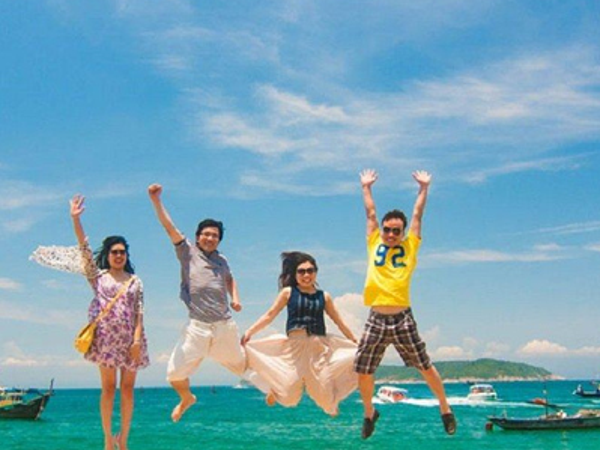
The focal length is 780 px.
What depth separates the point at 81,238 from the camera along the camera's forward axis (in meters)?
9.03

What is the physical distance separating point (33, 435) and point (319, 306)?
184 feet

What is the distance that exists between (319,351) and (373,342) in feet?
2.51

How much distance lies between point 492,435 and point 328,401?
142ft

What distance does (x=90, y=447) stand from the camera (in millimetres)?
46570

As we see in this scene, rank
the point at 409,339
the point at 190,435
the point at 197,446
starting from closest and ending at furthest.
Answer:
the point at 409,339 → the point at 197,446 → the point at 190,435

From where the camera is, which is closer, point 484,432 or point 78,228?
point 78,228

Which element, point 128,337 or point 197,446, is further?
point 197,446

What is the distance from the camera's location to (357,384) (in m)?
9.10

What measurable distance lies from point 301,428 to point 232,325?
58223 millimetres

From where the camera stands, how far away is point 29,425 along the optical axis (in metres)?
73.0

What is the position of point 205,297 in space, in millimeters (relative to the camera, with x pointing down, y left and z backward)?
(832, 1069, -8979)

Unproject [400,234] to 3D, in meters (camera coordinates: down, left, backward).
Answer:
(0.11, -1.14, -8.82)

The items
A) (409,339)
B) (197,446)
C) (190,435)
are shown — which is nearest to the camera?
(409,339)

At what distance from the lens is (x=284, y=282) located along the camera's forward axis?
30.7 ft

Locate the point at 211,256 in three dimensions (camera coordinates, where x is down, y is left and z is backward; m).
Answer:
(0.38, 1.02, -9.19)

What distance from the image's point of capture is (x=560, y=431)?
4829cm

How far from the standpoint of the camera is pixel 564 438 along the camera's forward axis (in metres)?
45.7

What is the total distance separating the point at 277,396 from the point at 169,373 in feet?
4.19

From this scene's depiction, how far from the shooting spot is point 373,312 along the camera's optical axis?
29.1ft

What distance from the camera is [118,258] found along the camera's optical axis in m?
9.23

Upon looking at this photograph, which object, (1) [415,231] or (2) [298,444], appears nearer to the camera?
(1) [415,231]

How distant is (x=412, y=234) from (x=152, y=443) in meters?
42.5
